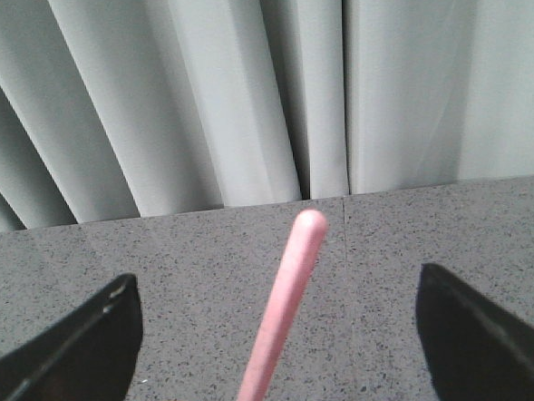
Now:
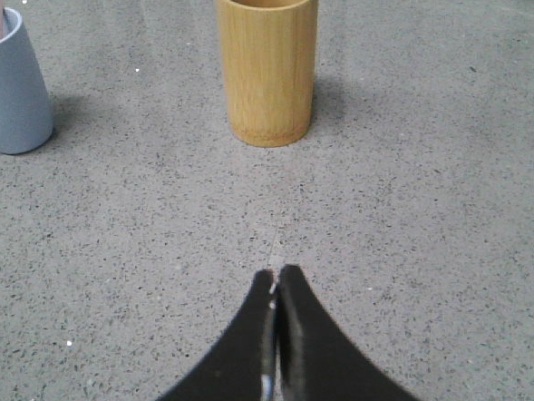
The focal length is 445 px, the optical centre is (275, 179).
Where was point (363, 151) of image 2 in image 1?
out of view
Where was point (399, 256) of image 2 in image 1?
out of view
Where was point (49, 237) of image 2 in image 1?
out of view
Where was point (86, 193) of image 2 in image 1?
out of view
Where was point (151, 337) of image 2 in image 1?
out of view
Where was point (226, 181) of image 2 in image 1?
out of view
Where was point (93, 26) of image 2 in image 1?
hidden
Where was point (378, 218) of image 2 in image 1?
out of view
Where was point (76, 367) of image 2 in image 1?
out of view
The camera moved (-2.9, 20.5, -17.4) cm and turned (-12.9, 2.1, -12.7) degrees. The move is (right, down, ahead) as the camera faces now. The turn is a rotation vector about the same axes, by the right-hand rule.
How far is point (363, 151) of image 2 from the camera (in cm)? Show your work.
Match in image 1: out of view, so can't triangulate
Depth ≈ 40.0 cm
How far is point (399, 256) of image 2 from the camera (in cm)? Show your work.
Match in image 1: out of view, so can't triangulate
Depth ≈ 32.2 cm
